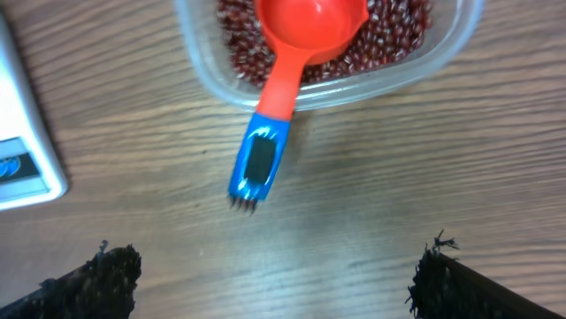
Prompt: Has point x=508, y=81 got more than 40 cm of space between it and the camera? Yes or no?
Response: No

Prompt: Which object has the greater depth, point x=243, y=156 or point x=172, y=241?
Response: Point x=172, y=241

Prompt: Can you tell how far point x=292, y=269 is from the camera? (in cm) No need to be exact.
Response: 27 cm

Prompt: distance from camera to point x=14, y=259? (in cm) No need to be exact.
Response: 31 cm

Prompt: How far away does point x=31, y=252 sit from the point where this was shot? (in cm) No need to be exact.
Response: 30 cm

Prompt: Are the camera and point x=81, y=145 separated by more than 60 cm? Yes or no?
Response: No

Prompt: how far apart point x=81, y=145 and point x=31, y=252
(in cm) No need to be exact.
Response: 14 cm

